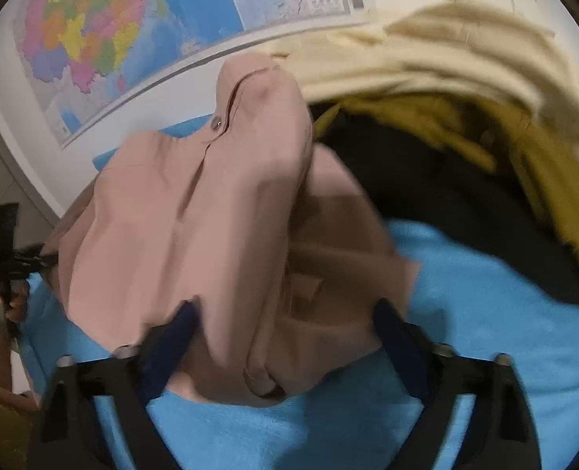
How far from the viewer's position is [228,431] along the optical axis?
0.350ft

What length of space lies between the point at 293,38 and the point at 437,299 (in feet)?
0.893

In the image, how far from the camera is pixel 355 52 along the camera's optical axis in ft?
0.468

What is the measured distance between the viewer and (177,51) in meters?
0.223

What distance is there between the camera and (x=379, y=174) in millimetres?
151

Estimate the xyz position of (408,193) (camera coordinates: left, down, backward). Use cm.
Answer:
(-7.8, -2.7, -14.3)

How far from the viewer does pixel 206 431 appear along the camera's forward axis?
10.8 cm

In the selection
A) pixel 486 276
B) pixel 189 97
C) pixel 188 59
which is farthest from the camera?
pixel 189 97

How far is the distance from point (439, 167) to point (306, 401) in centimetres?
16.7

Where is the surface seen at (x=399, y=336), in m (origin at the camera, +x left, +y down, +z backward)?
(-0.042, 0.038, -0.078)

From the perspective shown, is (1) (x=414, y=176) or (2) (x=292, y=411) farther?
(1) (x=414, y=176)

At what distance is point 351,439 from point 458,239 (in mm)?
143

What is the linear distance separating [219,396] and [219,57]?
0.327 meters

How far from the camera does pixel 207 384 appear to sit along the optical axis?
86 millimetres

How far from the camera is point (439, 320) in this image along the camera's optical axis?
119mm

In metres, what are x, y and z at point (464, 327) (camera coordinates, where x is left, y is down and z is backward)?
(-0.108, 0.056, -0.111)

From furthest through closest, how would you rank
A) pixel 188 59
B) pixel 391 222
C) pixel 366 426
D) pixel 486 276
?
pixel 188 59 → pixel 391 222 → pixel 486 276 → pixel 366 426

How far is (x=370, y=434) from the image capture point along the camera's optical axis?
0.092 metres

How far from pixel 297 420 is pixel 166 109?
1.362 feet

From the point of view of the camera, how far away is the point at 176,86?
270mm

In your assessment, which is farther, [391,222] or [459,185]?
[391,222]

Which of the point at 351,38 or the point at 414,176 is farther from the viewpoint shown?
the point at 351,38

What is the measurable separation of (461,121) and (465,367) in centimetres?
15.5
